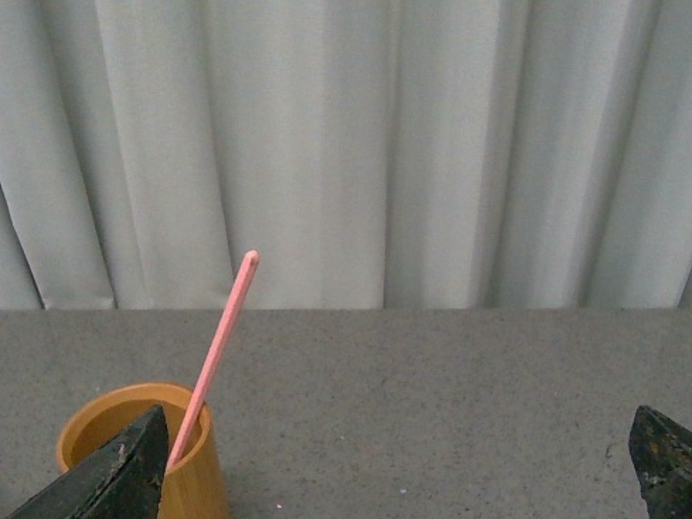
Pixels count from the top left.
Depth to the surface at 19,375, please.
approximately 54.1 cm
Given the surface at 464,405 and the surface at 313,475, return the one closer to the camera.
the surface at 313,475
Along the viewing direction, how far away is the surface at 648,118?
approximately 59.7 cm
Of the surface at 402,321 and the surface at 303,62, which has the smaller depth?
the surface at 303,62
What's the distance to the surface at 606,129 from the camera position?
approximately 57.2 cm
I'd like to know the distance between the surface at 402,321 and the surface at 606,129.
approximately 28.7 cm
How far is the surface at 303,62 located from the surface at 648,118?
approximately 36.3 cm
